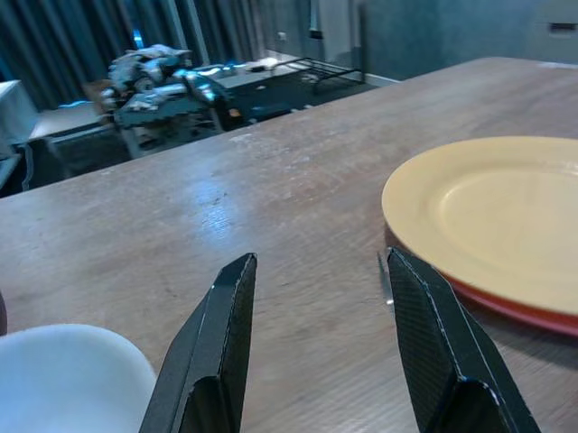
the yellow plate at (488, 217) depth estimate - 25.9 cm
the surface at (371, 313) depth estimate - 21.3 cm
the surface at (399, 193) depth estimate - 28.2 cm
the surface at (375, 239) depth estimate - 26.8 cm
